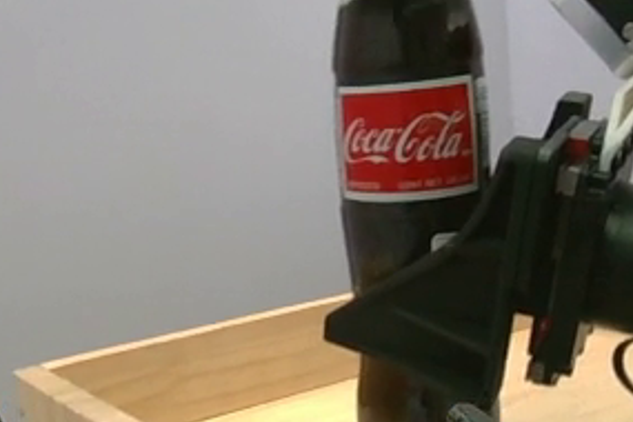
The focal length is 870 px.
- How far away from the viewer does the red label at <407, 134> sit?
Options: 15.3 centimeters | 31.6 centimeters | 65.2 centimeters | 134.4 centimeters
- 31.6 centimeters
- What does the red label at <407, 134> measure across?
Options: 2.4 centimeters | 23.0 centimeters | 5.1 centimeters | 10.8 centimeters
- 5.1 centimeters
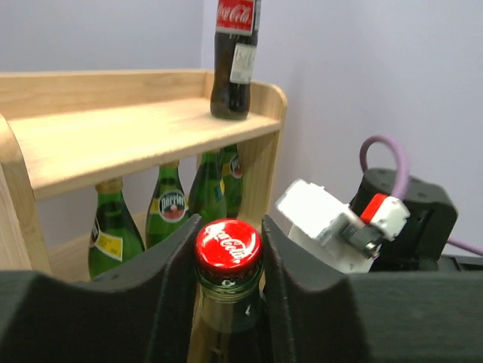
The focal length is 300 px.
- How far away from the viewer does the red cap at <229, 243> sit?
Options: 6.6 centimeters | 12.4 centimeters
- 12.4 centimeters
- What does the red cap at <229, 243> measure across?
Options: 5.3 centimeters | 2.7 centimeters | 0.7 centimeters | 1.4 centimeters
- 2.7 centimeters
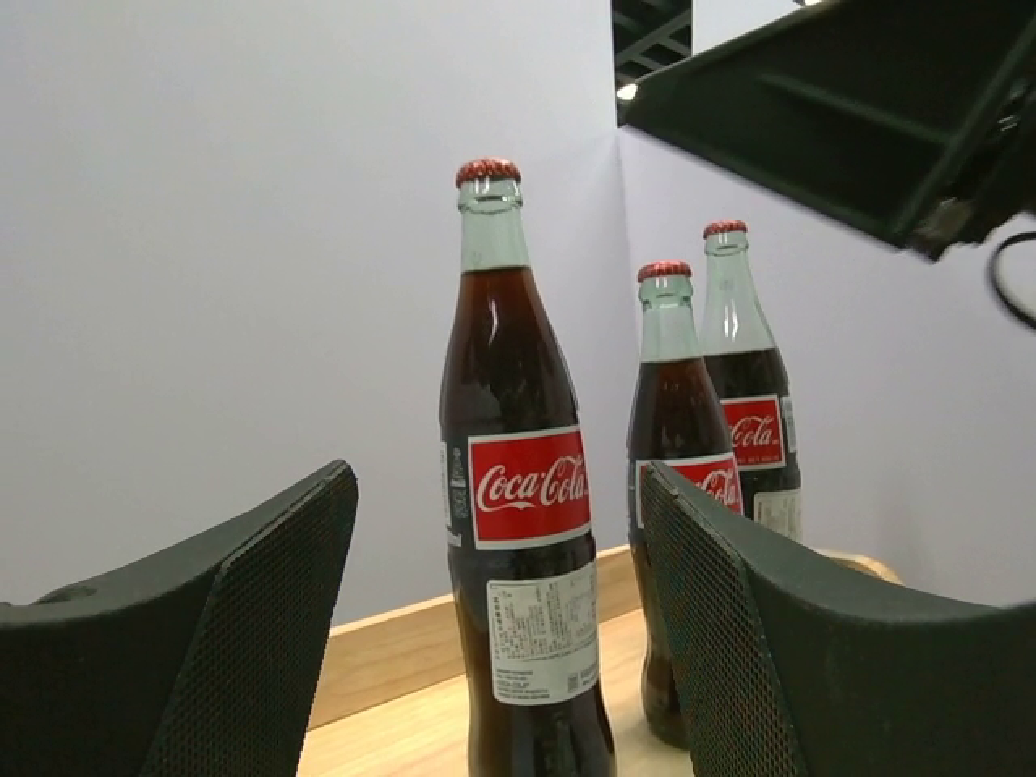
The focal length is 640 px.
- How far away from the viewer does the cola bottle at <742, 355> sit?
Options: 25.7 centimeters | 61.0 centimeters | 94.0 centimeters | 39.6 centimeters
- 39.6 centimeters
